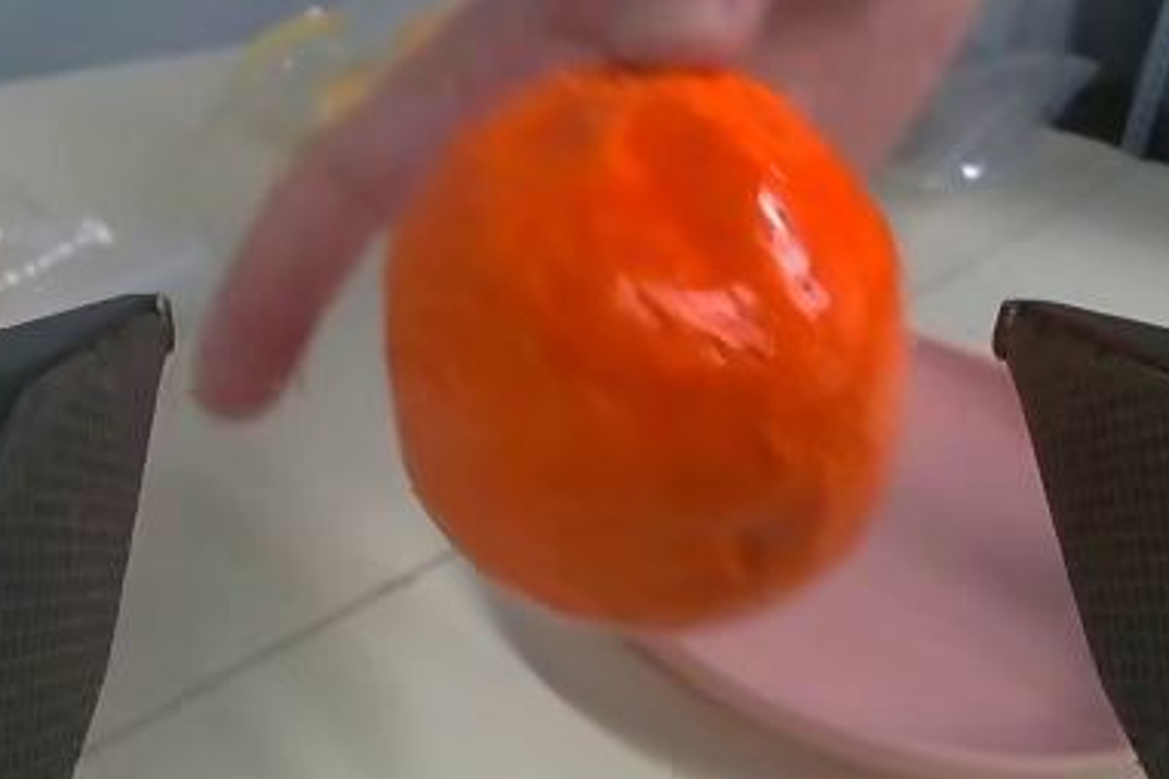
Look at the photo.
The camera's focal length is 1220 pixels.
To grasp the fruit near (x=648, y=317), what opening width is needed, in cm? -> roughly 4.7 cm
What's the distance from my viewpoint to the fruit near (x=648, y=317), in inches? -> roughly 3.9 in
